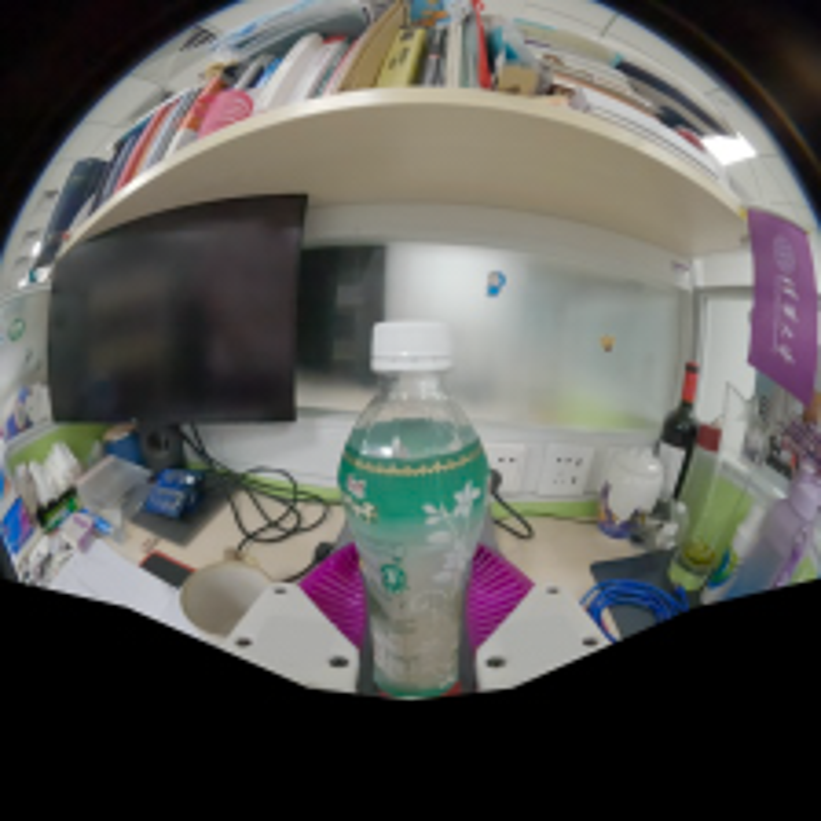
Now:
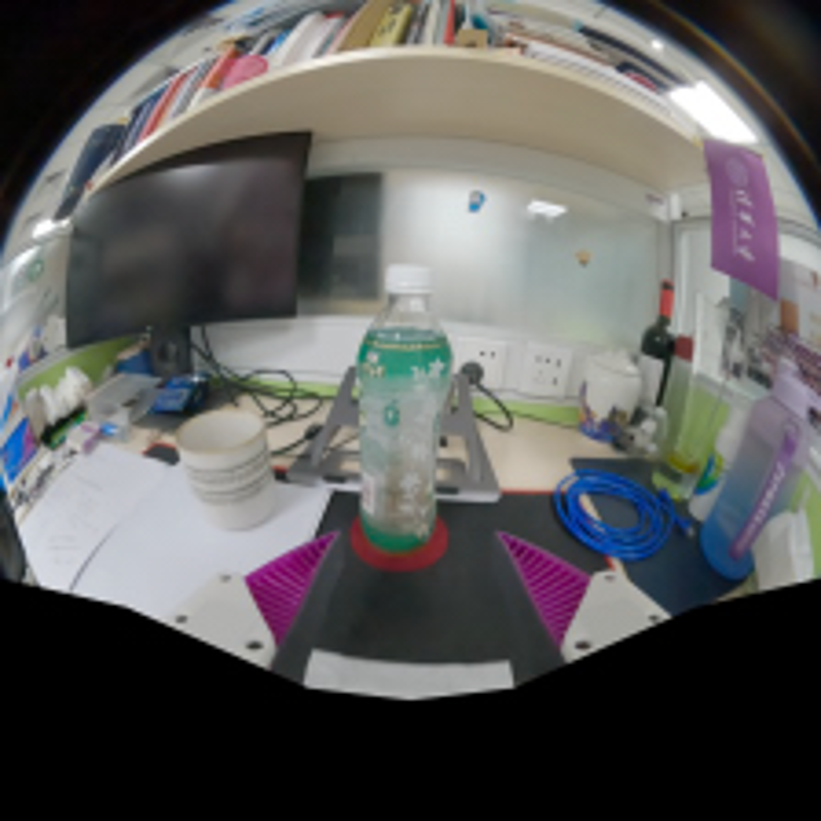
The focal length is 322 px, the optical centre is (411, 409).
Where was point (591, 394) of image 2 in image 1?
[614, 497]
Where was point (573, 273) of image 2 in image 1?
[596, 360]
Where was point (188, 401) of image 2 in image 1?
[183, 506]
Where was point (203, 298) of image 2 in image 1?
[190, 394]
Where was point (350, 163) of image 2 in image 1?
[350, 233]
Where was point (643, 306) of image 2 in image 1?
[664, 388]
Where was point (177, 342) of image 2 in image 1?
[167, 433]
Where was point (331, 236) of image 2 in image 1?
[331, 323]
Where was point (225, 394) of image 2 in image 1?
[221, 492]
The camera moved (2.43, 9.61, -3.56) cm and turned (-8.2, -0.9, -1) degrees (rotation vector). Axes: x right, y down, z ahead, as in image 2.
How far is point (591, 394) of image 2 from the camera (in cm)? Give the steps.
Match in image 1: (614, 497)
Lens distortion: too large to triangulate
Estimated depth: about 41.5 cm
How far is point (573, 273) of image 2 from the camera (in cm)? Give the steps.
Match in image 1: (596, 360)
Lens distortion: too large to triangulate
Estimated depth: about 45.4 cm
